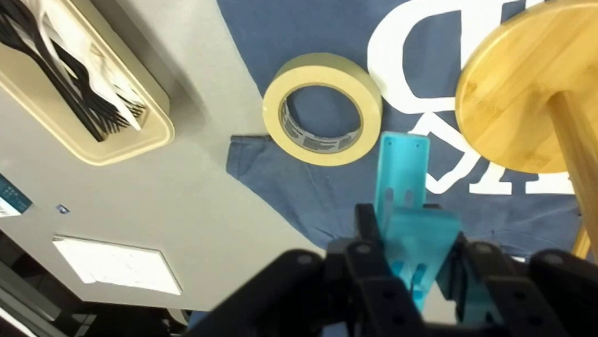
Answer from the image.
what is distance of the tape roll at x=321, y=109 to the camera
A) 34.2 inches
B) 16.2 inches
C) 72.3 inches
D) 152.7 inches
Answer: B
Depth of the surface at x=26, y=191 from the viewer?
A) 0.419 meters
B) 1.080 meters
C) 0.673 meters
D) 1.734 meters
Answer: C
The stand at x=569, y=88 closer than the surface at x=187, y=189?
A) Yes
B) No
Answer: A
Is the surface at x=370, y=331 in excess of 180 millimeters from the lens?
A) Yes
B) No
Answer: B
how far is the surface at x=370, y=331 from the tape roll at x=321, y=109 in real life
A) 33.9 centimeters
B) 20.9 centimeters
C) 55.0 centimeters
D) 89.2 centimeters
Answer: A
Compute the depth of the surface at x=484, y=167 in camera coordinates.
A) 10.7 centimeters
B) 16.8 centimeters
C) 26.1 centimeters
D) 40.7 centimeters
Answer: D
